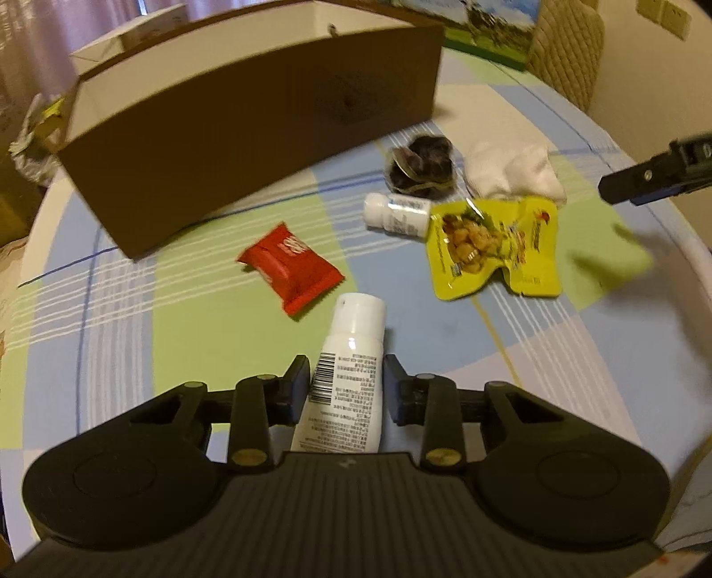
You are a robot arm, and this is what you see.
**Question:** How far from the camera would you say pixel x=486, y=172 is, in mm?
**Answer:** 253 millimeters

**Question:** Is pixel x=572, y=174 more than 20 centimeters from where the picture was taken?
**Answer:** Yes

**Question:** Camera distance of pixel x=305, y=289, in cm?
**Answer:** 21 centimeters

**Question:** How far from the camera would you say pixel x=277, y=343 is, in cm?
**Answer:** 20 centimeters

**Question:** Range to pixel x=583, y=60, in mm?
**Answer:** 582 millimeters

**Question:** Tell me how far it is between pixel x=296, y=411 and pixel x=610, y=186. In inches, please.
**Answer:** 8 inches

